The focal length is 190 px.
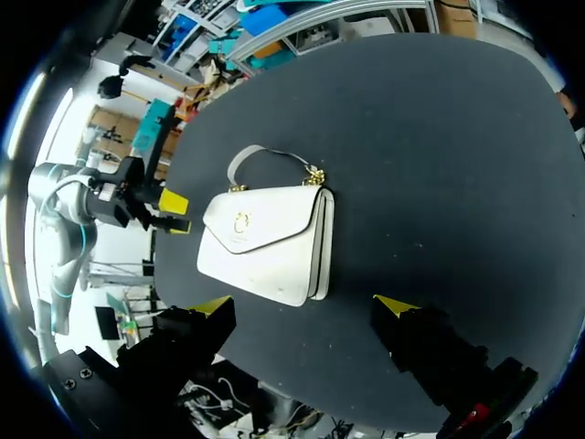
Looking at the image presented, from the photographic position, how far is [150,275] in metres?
1.433

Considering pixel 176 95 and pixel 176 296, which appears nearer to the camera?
pixel 176 296

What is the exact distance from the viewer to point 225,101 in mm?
451

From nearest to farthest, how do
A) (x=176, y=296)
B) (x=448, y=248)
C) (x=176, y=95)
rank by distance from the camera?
(x=448, y=248) → (x=176, y=296) → (x=176, y=95)

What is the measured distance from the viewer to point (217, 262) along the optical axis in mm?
253

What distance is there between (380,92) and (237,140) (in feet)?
0.974

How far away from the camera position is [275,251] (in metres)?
0.204

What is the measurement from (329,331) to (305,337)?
0.122 ft

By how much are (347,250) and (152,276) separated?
6.619ft

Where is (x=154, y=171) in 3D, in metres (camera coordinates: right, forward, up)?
(-0.997, 0.984, 0.374)

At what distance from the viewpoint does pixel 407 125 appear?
19.8 centimetres

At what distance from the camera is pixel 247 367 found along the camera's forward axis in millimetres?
275

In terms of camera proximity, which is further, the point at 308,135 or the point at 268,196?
the point at 308,135

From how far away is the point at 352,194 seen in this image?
0.743 feet

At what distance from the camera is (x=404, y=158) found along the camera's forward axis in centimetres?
19.8

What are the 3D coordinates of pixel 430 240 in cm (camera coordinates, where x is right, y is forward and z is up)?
(13.5, 17.3, -1.5)

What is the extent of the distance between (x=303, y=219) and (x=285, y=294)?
0.079 metres

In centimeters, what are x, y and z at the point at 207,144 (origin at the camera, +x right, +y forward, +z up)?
(-26.1, 44.6, 22.6)

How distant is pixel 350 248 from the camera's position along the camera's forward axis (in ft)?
0.718

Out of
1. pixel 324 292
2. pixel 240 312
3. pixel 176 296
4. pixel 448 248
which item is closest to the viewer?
pixel 448 248

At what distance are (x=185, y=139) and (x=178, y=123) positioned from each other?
874 millimetres

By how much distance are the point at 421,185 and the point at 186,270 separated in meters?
0.499

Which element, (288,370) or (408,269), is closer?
(408,269)
